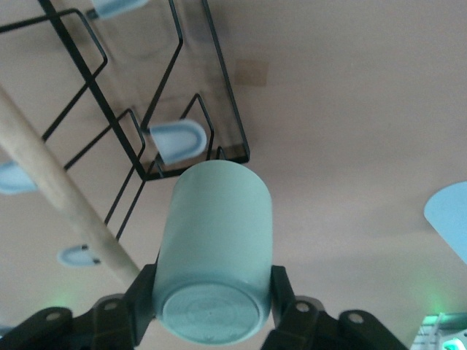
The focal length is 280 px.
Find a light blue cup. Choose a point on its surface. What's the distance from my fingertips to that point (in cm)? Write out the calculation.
Where the fingertips would meet: pixel (216, 278), depth: about 16.4 cm
Light blue cup: pixel (211, 295), depth: about 12.4 cm
Ahead = object depth - fingertip depth = 12.4 - 16.4 = -4.0 cm
Right of the fingertips: about 0.1 cm
Down from the fingertips: about -0.7 cm
Total distance = sqrt(ahead^2 + right^2 + down^2) = sqrt((-4.0)^2 + 0.1^2 + (-0.7)^2) = 4.1 cm
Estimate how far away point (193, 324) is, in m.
0.134
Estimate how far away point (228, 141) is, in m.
0.306
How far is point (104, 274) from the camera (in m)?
0.481
